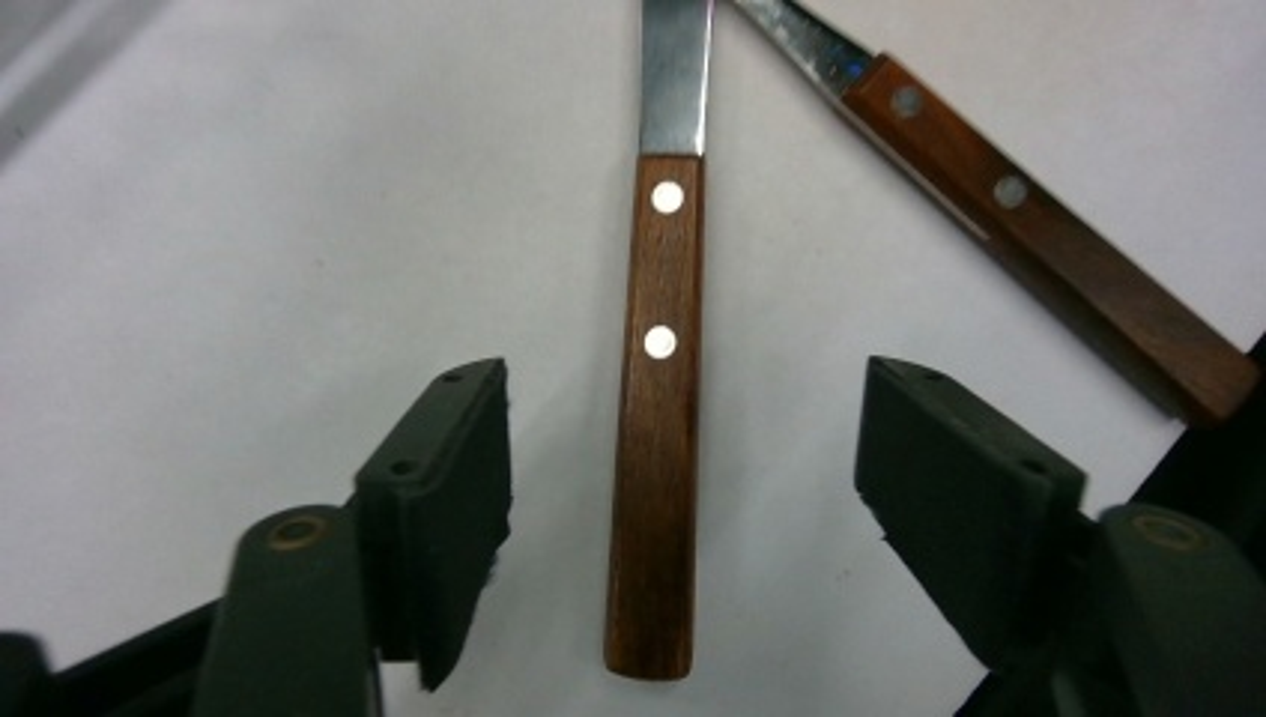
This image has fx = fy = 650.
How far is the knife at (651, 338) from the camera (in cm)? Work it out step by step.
Real span: about 1.5 cm
Edge pixels: (624, 337), (701, 341)
Span in the image = sqrt((701 - 624)^2 + (341 - 337)^2) = 77 px
Depth = focal length * real span / span in the image = 650 * 1.5 / 77 = 12.7 cm
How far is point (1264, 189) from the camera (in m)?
0.138
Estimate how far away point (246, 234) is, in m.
0.129
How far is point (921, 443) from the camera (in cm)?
8.3
